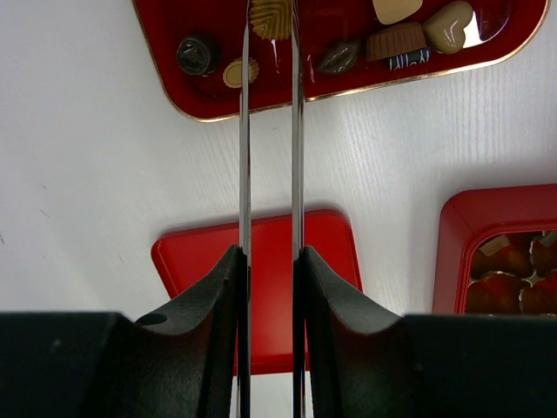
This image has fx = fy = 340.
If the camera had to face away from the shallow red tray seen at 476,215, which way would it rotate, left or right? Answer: left
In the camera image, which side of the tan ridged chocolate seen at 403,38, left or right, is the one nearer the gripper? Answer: left
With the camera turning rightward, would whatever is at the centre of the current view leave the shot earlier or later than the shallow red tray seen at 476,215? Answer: earlier
